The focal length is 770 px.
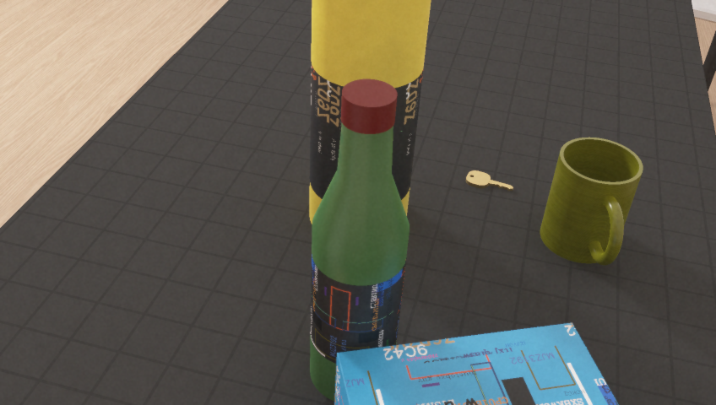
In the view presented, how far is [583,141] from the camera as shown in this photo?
66.2 centimetres

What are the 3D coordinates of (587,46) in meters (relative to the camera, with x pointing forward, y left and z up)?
(0.992, -0.294, 0.200)

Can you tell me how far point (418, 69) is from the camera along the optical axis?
1.919 feet

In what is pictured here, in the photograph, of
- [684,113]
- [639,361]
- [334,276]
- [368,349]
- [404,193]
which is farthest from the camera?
[684,113]

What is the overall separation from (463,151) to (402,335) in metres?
0.263

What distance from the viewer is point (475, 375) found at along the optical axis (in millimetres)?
486

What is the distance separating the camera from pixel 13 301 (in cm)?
59.8

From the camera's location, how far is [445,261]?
65.8cm

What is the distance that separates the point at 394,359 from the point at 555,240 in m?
0.237

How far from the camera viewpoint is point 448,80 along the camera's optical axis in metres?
0.905

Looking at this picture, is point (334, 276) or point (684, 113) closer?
point (334, 276)

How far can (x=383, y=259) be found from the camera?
45.8 cm

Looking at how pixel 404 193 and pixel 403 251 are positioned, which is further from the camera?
pixel 404 193

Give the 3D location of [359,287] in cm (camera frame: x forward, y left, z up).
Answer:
(46.7, -0.1, -5.1)

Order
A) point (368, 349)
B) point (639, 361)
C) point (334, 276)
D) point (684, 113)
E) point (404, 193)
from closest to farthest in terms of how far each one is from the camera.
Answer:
1. point (334, 276)
2. point (368, 349)
3. point (639, 361)
4. point (404, 193)
5. point (684, 113)

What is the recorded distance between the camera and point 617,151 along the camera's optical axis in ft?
2.165

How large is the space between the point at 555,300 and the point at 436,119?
28.0 centimetres

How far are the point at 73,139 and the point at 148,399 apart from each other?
1.783m

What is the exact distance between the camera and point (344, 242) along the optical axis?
0.451m

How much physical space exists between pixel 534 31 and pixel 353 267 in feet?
2.181

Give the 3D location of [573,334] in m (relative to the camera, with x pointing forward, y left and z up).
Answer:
(0.517, -0.144, -0.088)

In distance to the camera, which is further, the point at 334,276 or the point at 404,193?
the point at 404,193

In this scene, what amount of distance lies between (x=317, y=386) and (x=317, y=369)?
0.018 m
